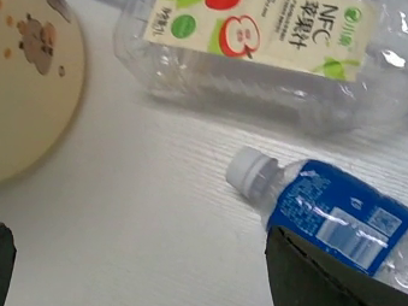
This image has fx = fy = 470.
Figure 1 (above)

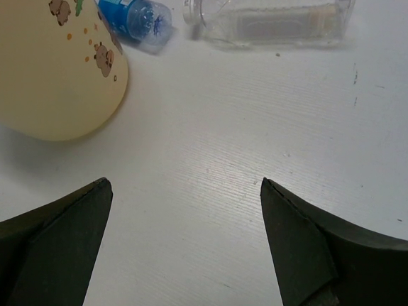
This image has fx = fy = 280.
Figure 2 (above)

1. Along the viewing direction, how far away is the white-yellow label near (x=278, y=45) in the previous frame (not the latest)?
~293 mm.
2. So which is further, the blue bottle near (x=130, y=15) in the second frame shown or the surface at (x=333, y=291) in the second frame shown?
The blue bottle near (x=130, y=15) in the second frame shown.
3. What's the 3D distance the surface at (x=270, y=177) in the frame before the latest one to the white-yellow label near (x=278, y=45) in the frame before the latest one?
~85 mm.
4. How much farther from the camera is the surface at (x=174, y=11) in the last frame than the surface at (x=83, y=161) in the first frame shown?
87 mm.
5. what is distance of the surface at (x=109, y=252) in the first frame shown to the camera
~369 mm.
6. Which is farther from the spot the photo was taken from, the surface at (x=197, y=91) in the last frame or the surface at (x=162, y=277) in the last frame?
The surface at (x=197, y=91) in the last frame.
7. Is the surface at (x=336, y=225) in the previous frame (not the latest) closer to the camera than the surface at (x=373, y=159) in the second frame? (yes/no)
Yes.
